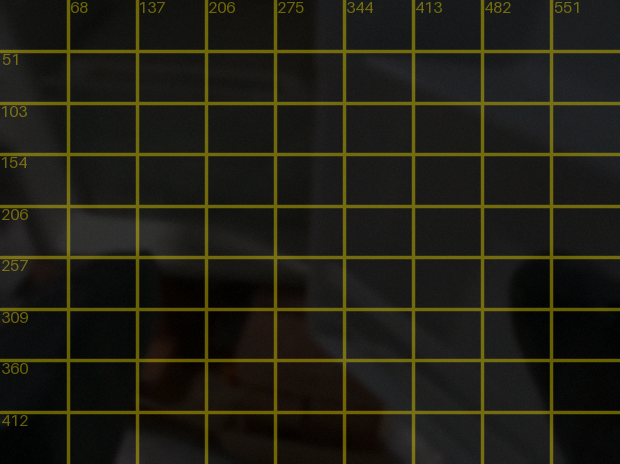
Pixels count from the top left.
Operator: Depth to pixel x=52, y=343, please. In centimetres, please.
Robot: Roughly 6.3 centimeters.
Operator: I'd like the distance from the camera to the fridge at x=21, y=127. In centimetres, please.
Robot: Roughly 65.9 centimeters.
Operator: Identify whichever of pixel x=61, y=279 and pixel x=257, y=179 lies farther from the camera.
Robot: Pixel x=257, y=179.
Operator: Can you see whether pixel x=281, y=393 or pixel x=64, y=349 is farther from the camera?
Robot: Pixel x=281, y=393.
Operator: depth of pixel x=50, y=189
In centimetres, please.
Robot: Roughly 74.2 centimeters.
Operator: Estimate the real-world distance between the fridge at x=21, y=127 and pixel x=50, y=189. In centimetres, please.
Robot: Roughly 10.7 centimeters.
